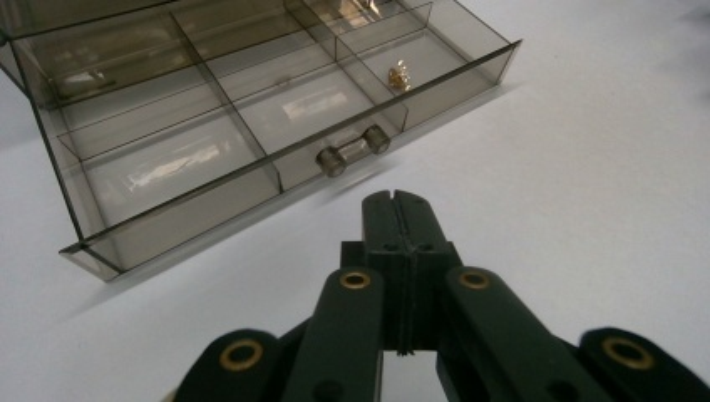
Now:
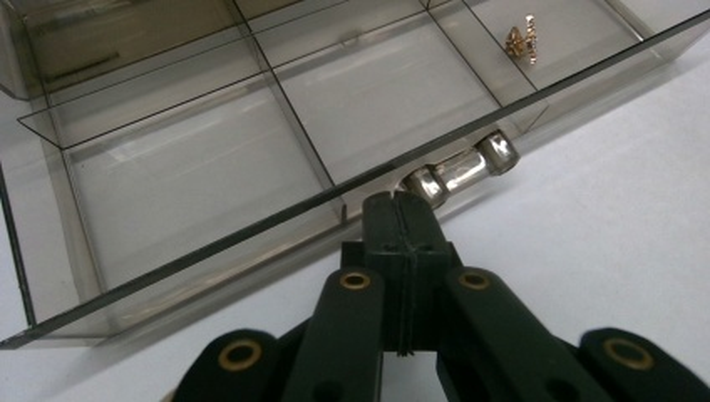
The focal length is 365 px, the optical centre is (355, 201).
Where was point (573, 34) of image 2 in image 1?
[435, 72]
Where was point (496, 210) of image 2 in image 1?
[381, 181]
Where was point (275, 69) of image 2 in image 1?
[231, 103]
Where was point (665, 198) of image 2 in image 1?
[491, 168]
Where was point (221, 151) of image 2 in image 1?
[195, 156]
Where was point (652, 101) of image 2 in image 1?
[485, 111]
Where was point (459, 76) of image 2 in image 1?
[358, 101]
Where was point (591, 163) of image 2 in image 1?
[444, 150]
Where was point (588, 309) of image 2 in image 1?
hidden
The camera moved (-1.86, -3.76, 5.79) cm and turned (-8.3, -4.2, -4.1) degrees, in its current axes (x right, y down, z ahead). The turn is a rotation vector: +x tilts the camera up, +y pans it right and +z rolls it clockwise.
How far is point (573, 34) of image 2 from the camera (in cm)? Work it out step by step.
In image 1: (435, 72)
Lens distortion: small
Without the rotation = (435, 72) rotated by (8.3, 4.2, 4.1) degrees = (482, 13)
Disparity in x = 482 - 573 = -91 px
Pixels from centre = 482 - 355 = 127 px
Depth = (focal length · move right - pixels from centre · move ahead) / disparity = (365 · (-1.86) - 127 · 5.79) / (-91) = (-678.9 - 735.33) / (-91) = -1414.23 / (-91) = 15.5 cm
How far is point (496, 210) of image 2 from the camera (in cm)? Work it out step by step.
In image 1: (381, 181)
Lens distortion: small
Without the rotation = (381, 181) rotated by (8.3, 4.2, 4.1) degrees = (412, 130)
Disparity in x = 412 - 496 = -84 px
Pixels from centre = 412 - 355 = 57 px
Depth = (focal length · move right - pixels from centre · move ahead) / disparity = (365 · (-1.86) - 57 · 5.79) / (-84) = (-678.9 - 330.03) / (-84) = -1008.93 / (-84) = 12.0 cm
